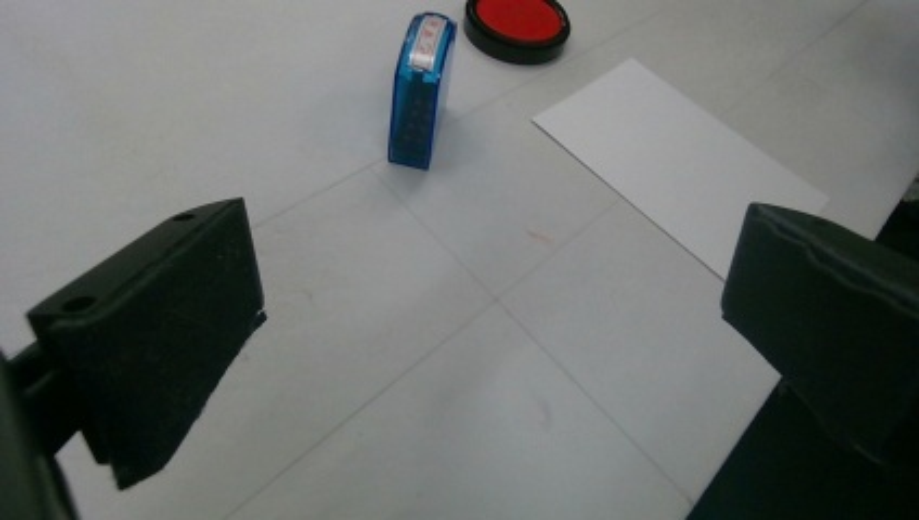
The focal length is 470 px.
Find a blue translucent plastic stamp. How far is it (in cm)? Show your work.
Pixel: (423, 70)
Endpoints: (395, 86), (445, 93)
Size in pixels = √((445 − 395)² + (93 − 86)²) = 50 px
Physical size ≈ 2.1 cm
Distance from the camera = focal length × physical size / size in pixels = 470 × 2.1 / 50 = 19.7 cm
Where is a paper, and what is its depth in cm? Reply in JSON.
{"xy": [688, 170], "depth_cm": 26.6}
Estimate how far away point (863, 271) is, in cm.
6.4
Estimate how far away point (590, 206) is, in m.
0.240
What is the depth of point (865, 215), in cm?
26.9
